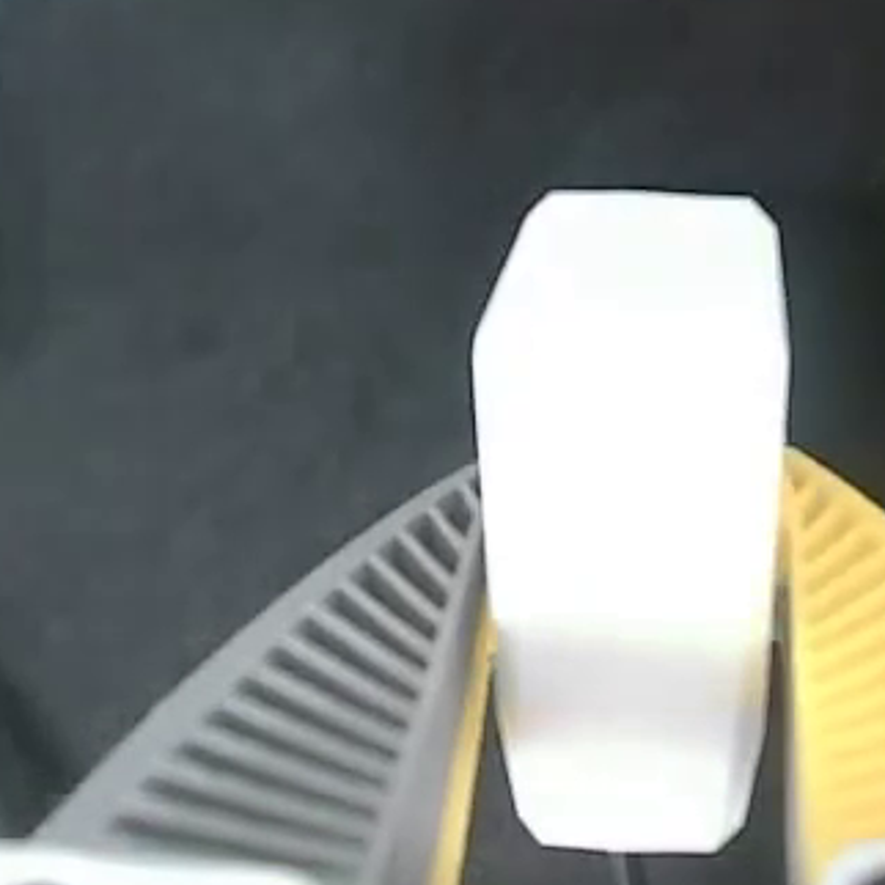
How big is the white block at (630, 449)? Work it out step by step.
Physical size ≈ 6.0 cm
Endpoints: (630, 193), (630, 850)
Size in the image = 850 − 193 = 657 px
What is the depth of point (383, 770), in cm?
8.7
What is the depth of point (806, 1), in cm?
10.5
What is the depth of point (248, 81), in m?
0.108
